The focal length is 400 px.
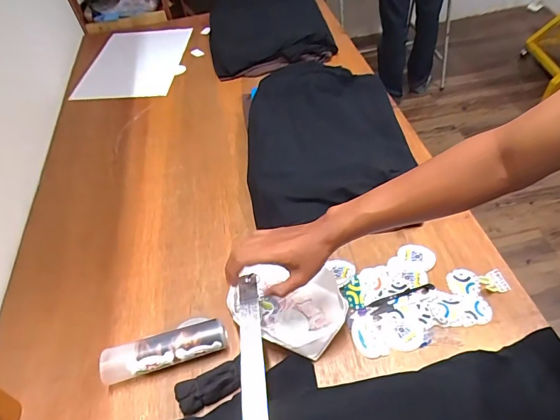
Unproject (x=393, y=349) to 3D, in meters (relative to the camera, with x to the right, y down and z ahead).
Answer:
(0.178, 0.218, 0.613)

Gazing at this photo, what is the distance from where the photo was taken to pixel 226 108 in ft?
3.44

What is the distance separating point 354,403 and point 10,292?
2.146ft

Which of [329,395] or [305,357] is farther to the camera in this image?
[305,357]

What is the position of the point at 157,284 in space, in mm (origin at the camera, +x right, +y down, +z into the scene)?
(-227, 138, 745)

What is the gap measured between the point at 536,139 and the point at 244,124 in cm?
73.6

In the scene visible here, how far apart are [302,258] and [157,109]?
0.72m

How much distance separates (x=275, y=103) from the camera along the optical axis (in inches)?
37.53

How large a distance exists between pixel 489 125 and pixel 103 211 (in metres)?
2.12

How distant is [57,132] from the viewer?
42.69 inches

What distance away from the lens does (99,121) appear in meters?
1.07

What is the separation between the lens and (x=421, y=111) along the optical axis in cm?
228.9

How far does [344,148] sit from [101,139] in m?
0.62

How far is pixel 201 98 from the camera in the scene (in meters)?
1.08

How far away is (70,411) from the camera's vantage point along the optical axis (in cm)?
61.2

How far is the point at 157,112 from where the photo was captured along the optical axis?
3.477 ft

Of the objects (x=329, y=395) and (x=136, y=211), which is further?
(x=136, y=211)

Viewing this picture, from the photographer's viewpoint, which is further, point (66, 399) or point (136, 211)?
point (136, 211)

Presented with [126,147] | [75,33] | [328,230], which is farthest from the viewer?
[75,33]

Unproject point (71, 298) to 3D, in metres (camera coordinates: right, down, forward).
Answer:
(-0.371, 0.158, 0.718)

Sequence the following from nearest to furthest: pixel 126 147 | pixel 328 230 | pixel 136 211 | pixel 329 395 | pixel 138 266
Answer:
1. pixel 329 395
2. pixel 328 230
3. pixel 138 266
4. pixel 136 211
5. pixel 126 147

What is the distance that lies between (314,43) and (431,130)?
1221mm

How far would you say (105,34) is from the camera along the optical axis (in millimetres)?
1433
